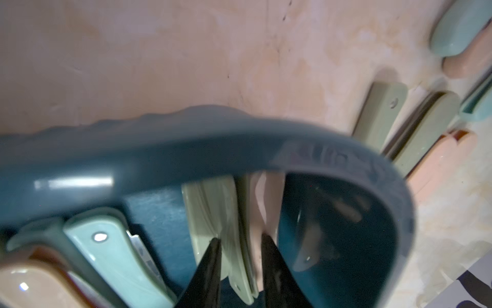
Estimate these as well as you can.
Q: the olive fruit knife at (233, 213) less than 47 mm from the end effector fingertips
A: Yep
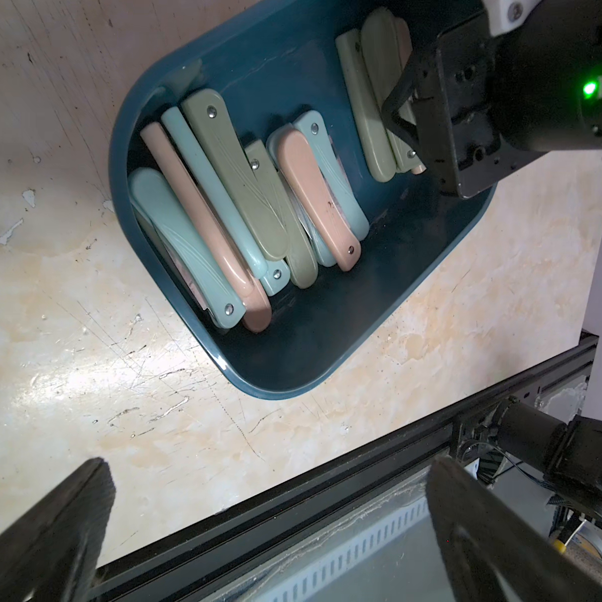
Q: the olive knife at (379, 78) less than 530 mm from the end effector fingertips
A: Yep
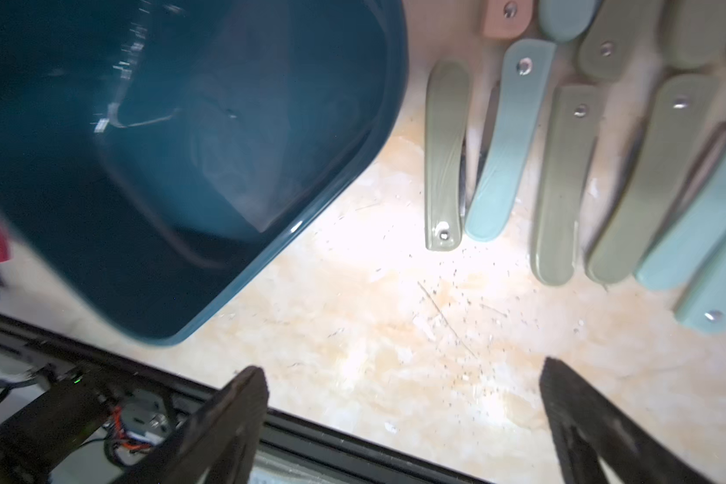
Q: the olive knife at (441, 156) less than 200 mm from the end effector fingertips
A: Yep
